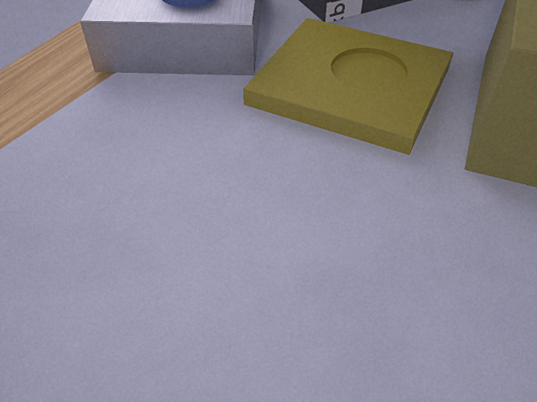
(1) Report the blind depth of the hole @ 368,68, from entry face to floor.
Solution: 0.3 centimeters
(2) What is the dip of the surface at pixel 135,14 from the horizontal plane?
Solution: 0 deg
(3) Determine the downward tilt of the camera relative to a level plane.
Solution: 48 deg
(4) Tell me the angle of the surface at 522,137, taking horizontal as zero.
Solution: 90 deg
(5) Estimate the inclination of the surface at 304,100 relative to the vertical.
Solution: 89 deg
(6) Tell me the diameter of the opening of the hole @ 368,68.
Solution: 4.0 centimeters
